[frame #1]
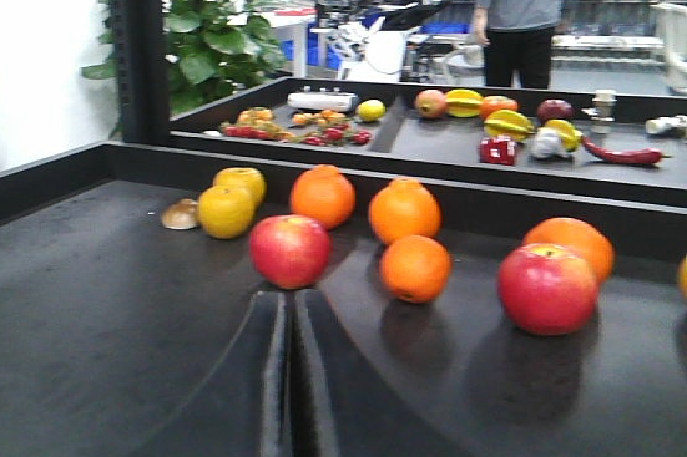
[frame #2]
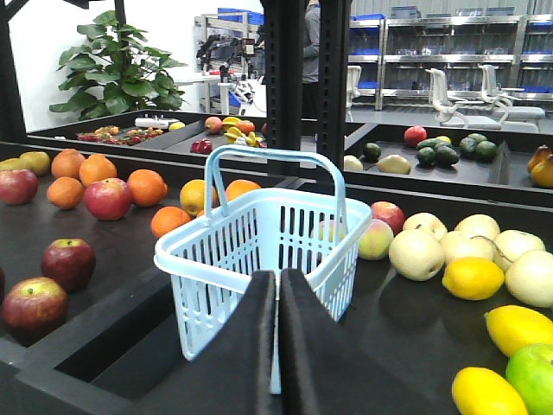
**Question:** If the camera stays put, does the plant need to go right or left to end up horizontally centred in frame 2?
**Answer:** Right.

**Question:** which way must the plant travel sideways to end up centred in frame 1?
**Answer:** Right.

